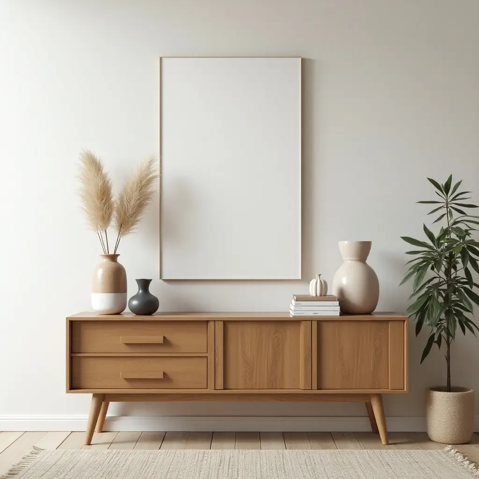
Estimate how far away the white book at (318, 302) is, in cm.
260.4
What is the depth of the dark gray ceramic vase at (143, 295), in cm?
266.2
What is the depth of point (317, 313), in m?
2.60
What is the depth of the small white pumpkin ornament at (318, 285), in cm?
265.2
